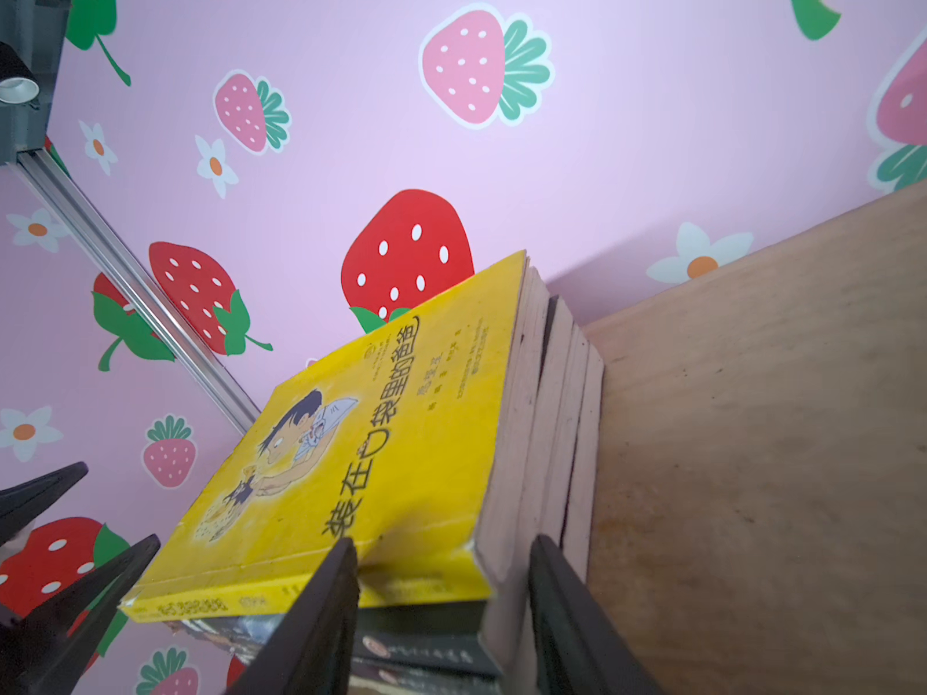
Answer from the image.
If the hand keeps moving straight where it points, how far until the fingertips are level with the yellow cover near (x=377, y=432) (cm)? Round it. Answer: 5 centimeters
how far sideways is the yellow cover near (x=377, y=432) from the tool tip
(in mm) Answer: Left 25 millimeters
